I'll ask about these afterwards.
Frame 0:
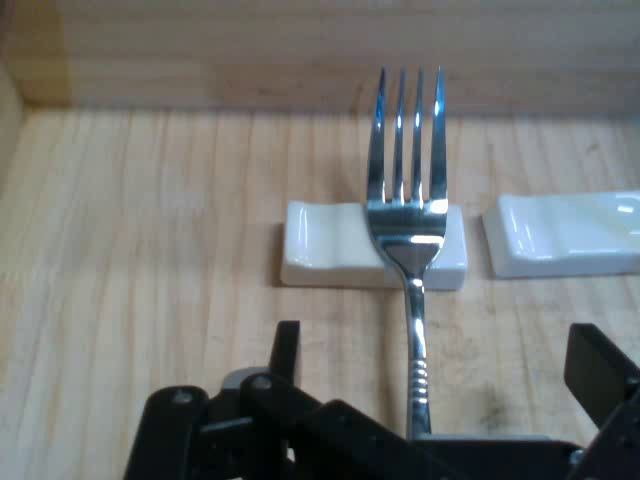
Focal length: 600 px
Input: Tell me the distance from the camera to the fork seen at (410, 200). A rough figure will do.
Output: 243 mm, roughly.
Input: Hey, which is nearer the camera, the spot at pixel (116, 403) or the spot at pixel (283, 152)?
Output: The spot at pixel (116, 403) is in front.
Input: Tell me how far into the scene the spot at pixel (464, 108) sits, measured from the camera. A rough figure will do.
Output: Depth: 292 mm.
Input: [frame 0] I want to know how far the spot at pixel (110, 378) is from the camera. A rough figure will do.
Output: 226 mm.
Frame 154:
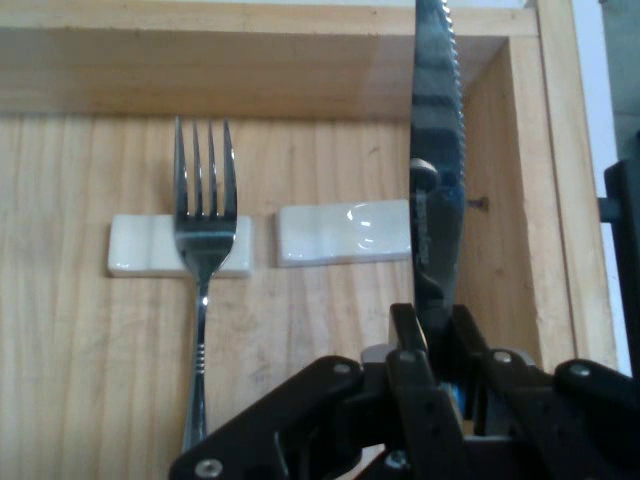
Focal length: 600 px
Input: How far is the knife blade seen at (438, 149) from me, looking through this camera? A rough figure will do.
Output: Close to 171 mm.
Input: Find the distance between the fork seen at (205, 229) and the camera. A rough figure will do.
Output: Maybe 316 mm.
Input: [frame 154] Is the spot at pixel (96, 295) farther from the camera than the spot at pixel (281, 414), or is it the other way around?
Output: The spot at pixel (96, 295) is further away.
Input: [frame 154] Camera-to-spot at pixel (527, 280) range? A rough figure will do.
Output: The depth is 262 mm.
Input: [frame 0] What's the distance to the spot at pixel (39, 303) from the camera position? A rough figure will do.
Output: It's about 240 mm away.
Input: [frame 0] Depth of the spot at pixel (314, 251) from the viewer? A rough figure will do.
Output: 236 mm.
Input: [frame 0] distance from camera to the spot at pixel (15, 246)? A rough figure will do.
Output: 252 mm from the camera.
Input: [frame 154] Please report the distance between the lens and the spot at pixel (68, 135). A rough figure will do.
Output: Somewhere near 346 mm.
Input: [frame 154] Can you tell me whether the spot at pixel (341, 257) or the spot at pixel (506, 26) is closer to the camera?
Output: The spot at pixel (506, 26), it seems.
